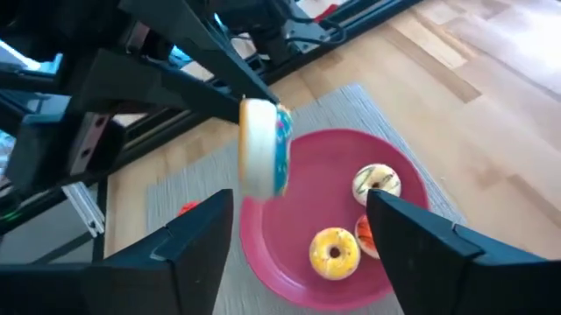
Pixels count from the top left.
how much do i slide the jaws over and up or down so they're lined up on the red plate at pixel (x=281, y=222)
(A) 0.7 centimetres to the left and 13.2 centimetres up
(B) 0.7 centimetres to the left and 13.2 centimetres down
(B) 0.7 centimetres to the left and 13.2 centimetres down
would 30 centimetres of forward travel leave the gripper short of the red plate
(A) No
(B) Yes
(A) No
